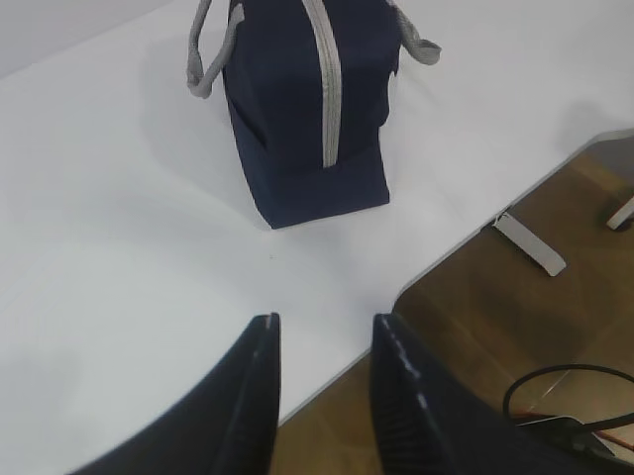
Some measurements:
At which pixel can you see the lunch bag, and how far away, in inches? x=308, y=110, 15.3 inches
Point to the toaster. I can't tell, because I don't see any toaster.
